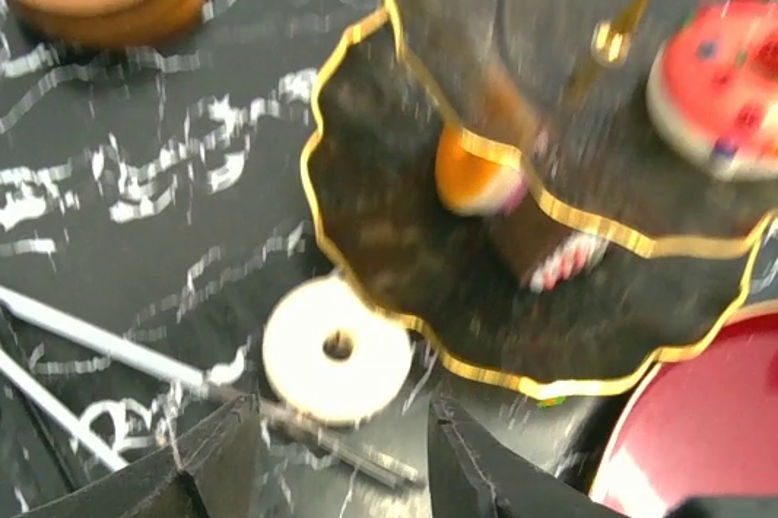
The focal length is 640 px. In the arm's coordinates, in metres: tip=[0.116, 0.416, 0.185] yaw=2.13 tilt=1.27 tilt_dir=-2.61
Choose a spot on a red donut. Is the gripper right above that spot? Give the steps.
Red donut: at (752, 104)
Spot straight below the gripper: (320, 505)
Error right in the image ≈ 0.143 m
Error up in the image ≈ 0.115 m
Image right, in the arm's axes = (cos(yaw), sin(yaw)) = (cos(2.13), sin(2.13)) = (-0.531, 0.848)
Image up, in the arm's axes = (-sin(yaw), cos(yaw)) = (-0.848, -0.531)
Move = error right × image right + error up × image up = 0.143 × (-0.531, 0.848) + 0.115 × (-0.848, -0.531) = (-0.173, 0.060) m
Goal = tip + move = (0.116, 0.416) + (-0.173, 0.060) = (-0.057, 0.476) m
Distance to move = √((-0.173)² + 0.060²) = 0.183 m
Lined up (within 0.02 m)? 0.183 ≥ 0.02, so no
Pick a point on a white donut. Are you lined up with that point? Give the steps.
White donut: at (336, 369)
Spot straight below the gripper: (320, 505)
Error right in the image ≈ 0.006 m
Error up in the image ≈ 0.058 m
Image right, in the arm's axes = (cos(yaw), sin(yaw)) = (cos(2.13), sin(2.13)) = (-0.531, 0.848)
Image up, in the arm's axes = (-sin(yaw), cos(yaw)) = (-0.848, -0.531)
Move = error right × image right + error up × image up = 0.006 × (-0.531, 0.848) + 0.058 × (-0.848, -0.531) = (-0.052, -0.026) m
Goal = tip + move = (0.116, 0.416) + (-0.052, -0.026) = (0.064, 0.390) m
Distance to move = √((-0.052)² + (-0.026)²) = 0.058 m
Lined up (within 0.02 m)? 0.058 ≥ 0.02, so no
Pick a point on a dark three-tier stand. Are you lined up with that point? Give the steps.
Dark three-tier stand: at (540, 337)
Spot straight below the gripper: (320, 505)
Error right in the image ≈ 0.115 m
Error up in the image ≈ 0.085 m
Image right, in the arm's axes = (cos(yaw), sin(yaw)) = (cos(2.13), sin(2.13)) = (-0.531, 0.848)
Image up, in the arm's axes = (-sin(yaw), cos(yaw)) = (-0.848, -0.531)
Move = error right × image right + error up × image up = 0.115 × (-0.531, 0.848) + 0.085 × (-0.848, -0.531) = (-0.133, 0.052) m
Goal = tip + move = (0.116, 0.416) + (-0.133, 0.052) = (-0.017, 0.468) m
Distance to move = √((-0.133)² + 0.052²) = 0.143 m
Lined up (within 0.02 m)? 0.143 ≥ 0.02, so no
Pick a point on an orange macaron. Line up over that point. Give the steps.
Orange macaron: at (475, 184)
Spot straight below the gripper: (320, 505)
Error right in the image ≈ 0.074 m
Error up in the image ≈ 0.153 m
Image right, in the arm's axes = (cos(yaw), sin(yaw)) = (cos(2.13), sin(2.13)) = (-0.531, 0.848)
Image up, in the arm's axes = (-sin(yaw), cos(yaw)) = (-0.848, -0.531)
Move = error right × image right + error up × image up = 0.074 × (-0.531, 0.848) + 0.153 × (-0.848, -0.531) = (-0.169, -0.018) m
Goal = tip + move = (0.116, 0.416) + (-0.169, -0.018) = (-0.053, 0.398) m
Distance to move = √((-0.169)² + (-0.018)²) = 0.170 m
Already lined up (within 0.02 m)? 0.170 ≥ 0.02, so no
